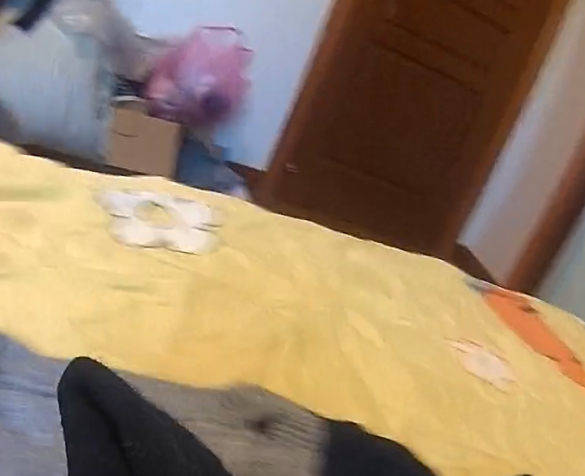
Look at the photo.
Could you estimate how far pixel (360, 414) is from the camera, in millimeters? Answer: I'd estimate 358mm.
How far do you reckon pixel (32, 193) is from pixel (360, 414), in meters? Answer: My estimate is 0.276m.
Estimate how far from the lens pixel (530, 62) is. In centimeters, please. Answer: That's 233.9cm.
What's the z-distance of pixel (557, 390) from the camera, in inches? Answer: 20.1in from the camera.
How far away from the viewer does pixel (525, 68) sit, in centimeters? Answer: Looks like 235.1cm.
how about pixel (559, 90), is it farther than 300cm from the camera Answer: nope
